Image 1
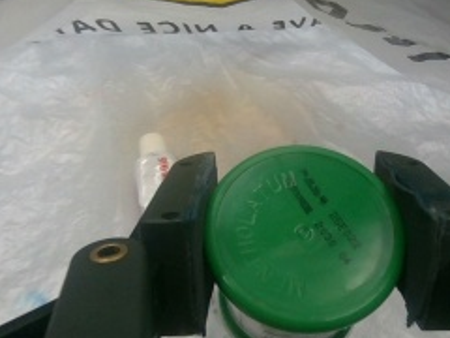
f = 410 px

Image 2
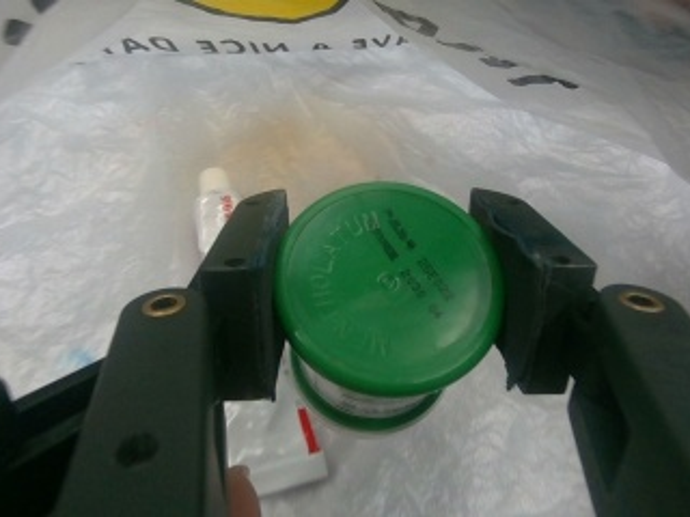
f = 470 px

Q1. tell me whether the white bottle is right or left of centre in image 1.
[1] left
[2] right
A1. 1

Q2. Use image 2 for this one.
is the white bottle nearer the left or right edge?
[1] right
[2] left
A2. 2

